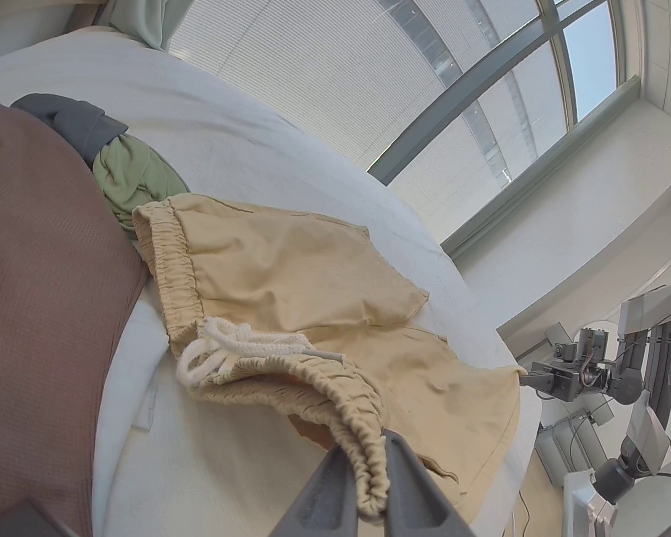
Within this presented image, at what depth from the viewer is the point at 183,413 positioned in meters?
0.138

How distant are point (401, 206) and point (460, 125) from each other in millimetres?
690

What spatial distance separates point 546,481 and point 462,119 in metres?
2.914

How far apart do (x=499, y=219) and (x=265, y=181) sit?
2.060 meters

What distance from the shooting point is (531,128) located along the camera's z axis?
1.450m

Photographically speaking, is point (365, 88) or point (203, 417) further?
point (365, 88)

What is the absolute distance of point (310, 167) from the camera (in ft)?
2.261

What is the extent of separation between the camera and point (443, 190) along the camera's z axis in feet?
5.737

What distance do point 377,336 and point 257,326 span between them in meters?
0.180

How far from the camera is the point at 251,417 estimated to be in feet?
0.540

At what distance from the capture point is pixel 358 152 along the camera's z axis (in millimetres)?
1471

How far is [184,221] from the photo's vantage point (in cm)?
20.1

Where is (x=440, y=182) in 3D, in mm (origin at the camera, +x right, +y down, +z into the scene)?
(748, -642, 1683)

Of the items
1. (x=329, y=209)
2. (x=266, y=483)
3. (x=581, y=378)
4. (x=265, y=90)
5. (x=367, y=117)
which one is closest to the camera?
(x=266, y=483)

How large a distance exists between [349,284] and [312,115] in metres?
1.209

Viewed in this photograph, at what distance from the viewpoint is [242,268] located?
216 mm

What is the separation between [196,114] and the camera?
1.460 feet

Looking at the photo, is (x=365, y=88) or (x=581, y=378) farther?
(x=365, y=88)

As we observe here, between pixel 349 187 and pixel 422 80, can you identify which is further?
pixel 422 80

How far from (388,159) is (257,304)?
4.902 ft

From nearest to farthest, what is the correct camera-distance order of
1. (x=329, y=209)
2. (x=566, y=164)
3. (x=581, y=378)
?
(x=581, y=378), (x=329, y=209), (x=566, y=164)

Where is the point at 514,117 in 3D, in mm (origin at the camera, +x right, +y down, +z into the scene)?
(1209, -1125, 1364)

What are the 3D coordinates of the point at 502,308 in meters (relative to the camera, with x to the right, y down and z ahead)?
(1.364, 0.294, 1.743)
